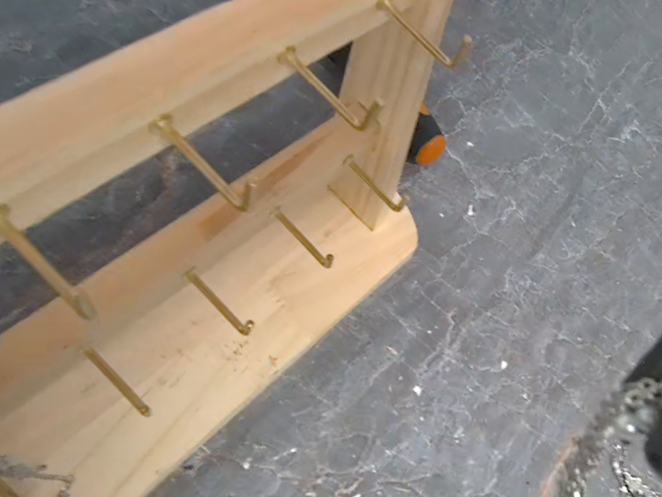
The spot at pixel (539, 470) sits 318 millimetres from the camera.
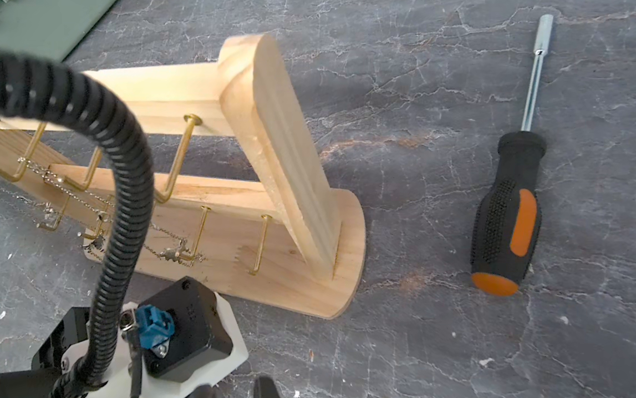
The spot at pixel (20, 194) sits 367 millimetres from the camera.
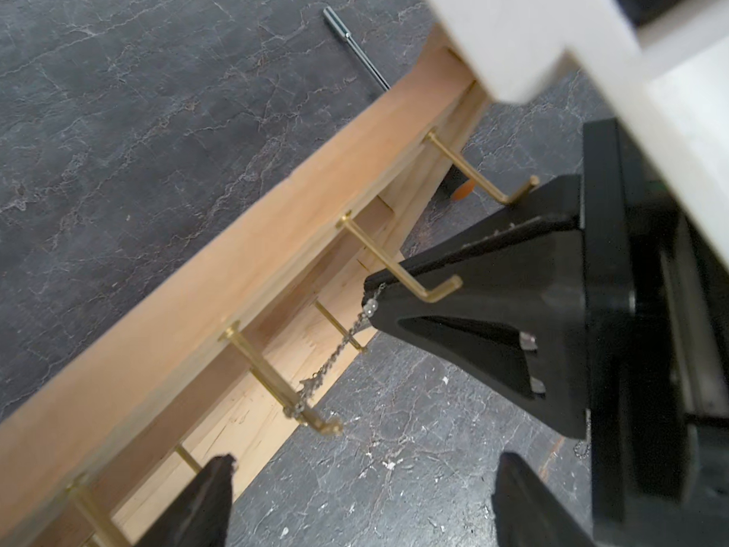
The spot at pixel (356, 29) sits 356 millimetres from the camera.
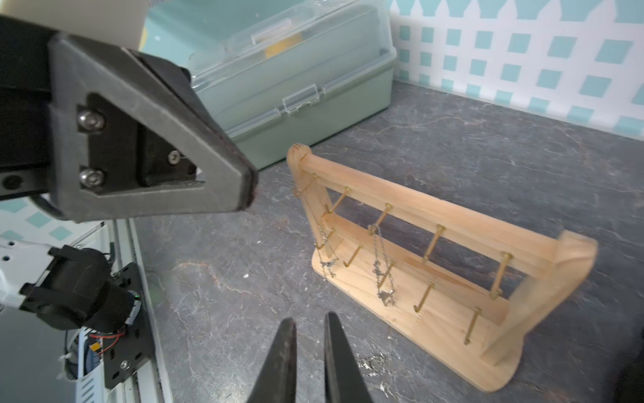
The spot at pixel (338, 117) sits 540 millimetres from the camera.
